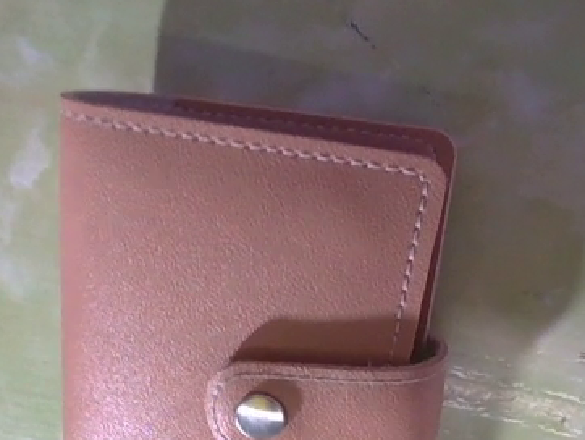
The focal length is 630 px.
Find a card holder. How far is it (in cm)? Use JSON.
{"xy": [252, 249], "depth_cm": 11.5}
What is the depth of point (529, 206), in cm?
12.3
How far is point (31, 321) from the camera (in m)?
0.155
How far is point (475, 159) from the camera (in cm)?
12.3
